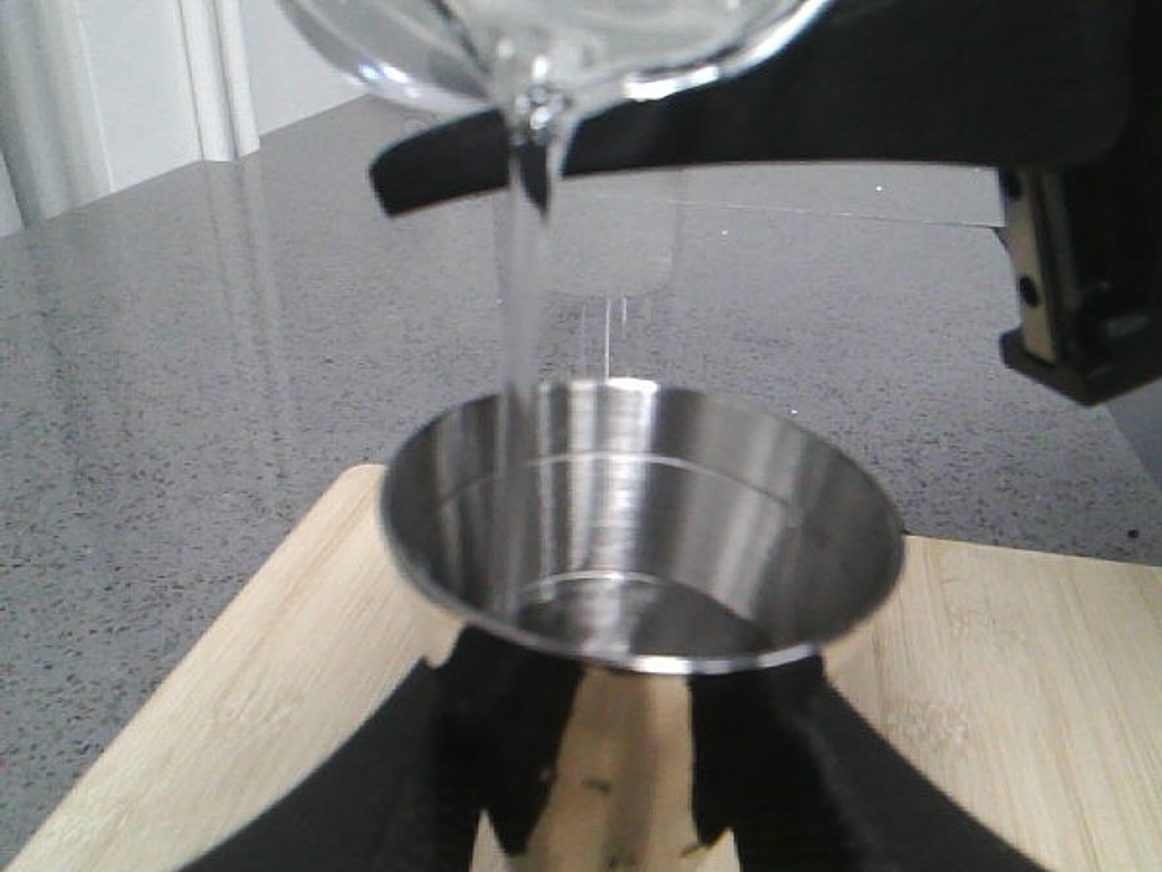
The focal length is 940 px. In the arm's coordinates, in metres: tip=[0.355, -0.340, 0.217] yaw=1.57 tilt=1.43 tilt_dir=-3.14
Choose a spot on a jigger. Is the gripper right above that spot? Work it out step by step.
Jigger: at (705, 542)
Spot straight below the gripper: (612, 692)
Offset right in the picture ≈ 0.011 m
Offset up in the picture ≈ 0.000 m
Picture right, in the arm's axes = (cos(yaw), sin(yaw)) = (cos(1.57), sin(1.57)) = (0.001, 1.000)
Picture up, in the arm's axes = (-sin(yaw), cos(yaw)) = (-1.000, 0.001)
Move = offset right × picture right + offset up × picture up = 0.011 × (0.001, 1.000) + 0.000 × (-1.000, 0.001) = (0.000, 0.011) m
Goal = tip + move = (0.355, -0.340) + (0.000, 0.011) = (0.355, -0.329) m
Length of the move = √(0.000² + 0.011²) = 0.011 m
Lined up (within 0.02 m)? 0.011 < 0.02, so yes
